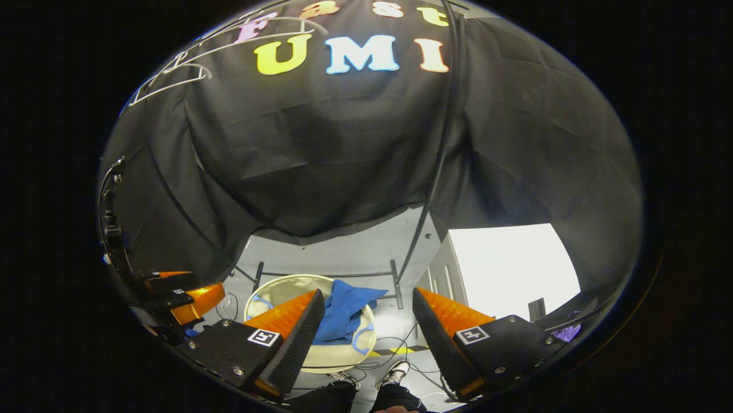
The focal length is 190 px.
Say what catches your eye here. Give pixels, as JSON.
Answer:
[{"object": "hamper", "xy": [275, 287]}]

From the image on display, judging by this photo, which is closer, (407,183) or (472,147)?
(472,147)

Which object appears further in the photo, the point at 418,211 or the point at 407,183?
the point at 418,211

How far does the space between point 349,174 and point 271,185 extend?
1.635ft

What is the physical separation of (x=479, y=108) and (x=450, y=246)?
33.63 inches

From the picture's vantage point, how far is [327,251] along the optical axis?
127.9 centimetres

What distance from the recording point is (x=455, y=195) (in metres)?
1.136

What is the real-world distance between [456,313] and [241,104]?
3.831 ft

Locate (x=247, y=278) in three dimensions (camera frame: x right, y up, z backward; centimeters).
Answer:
(-91.4, -58.2, -108.9)

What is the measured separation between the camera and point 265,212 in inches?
46.05

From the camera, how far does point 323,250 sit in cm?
128.7

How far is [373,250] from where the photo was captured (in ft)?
4.092

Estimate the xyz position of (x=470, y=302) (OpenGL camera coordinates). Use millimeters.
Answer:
(230, -231, -314)

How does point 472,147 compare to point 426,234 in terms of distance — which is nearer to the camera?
point 472,147

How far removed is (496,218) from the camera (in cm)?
82.8

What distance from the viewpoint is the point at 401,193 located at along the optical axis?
50.35 inches

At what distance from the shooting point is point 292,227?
4.324ft

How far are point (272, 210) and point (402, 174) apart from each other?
0.926 meters
